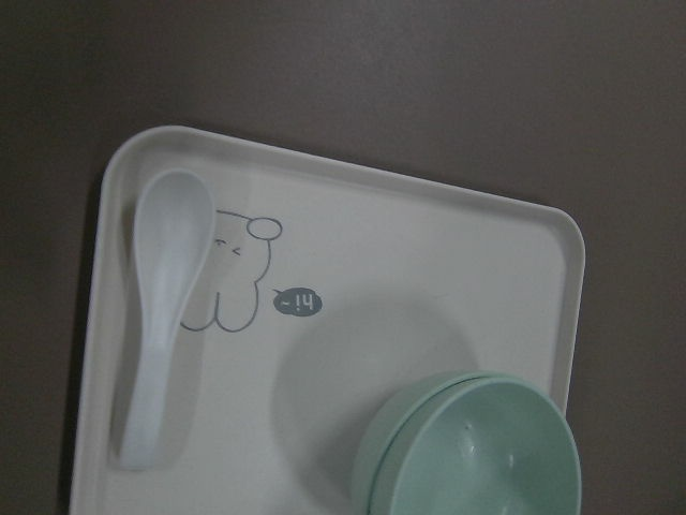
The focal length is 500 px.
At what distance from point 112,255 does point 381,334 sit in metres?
0.156

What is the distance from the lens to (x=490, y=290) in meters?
0.333

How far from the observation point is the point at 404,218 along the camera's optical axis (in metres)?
0.305

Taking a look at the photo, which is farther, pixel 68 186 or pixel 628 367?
pixel 628 367

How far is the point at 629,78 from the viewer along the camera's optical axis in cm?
37.7

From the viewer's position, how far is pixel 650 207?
393 millimetres

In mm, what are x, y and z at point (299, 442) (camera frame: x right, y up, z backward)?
(-25, -105, -285)

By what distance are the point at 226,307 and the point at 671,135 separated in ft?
1.228

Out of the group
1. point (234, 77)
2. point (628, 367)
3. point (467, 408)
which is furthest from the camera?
point (628, 367)

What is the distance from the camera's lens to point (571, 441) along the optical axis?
0.893ft

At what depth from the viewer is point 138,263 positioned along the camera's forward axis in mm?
234

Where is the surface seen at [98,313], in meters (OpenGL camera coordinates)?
(-0.114, -0.025, -0.232)

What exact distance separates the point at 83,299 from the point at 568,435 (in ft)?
0.858

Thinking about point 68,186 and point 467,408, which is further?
point 467,408

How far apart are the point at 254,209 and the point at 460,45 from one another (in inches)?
6.69

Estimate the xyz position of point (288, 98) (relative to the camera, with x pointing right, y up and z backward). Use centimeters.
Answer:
(-3.0, 8.9, -27.3)

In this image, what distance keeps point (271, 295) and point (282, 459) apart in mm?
94

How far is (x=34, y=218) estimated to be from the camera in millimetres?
228

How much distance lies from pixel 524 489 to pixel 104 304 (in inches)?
9.89

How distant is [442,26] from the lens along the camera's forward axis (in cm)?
30.9

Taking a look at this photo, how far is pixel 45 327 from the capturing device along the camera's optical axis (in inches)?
9.14

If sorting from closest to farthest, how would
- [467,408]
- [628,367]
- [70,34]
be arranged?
1. [70,34]
2. [467,408]
3. [628,367]

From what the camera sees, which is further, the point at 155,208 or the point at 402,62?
the point at 402,62
